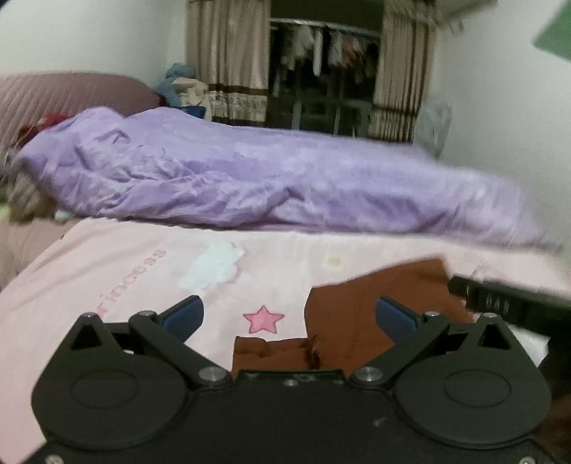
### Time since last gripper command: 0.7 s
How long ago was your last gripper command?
My last gripper command was 0.7 s ago.

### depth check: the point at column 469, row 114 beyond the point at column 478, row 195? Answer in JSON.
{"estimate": true}

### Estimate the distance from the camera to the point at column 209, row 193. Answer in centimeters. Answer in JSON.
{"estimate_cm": 55.2}

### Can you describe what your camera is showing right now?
My black gripper is over a bed with a pink printed sheet, a brown item lying on it and a crumpled purple cover behind, with curtains and hanging clothes in the background.

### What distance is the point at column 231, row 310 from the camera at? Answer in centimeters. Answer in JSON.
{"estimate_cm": 33.5}

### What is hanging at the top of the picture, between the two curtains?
Those are clothes hanging in a row.

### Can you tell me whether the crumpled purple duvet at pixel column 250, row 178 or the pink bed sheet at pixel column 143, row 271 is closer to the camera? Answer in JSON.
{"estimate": "pink bed sheet"}

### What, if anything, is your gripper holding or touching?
It seems to be at a brown item on the bed, but I can't tell whether it's gripping it.

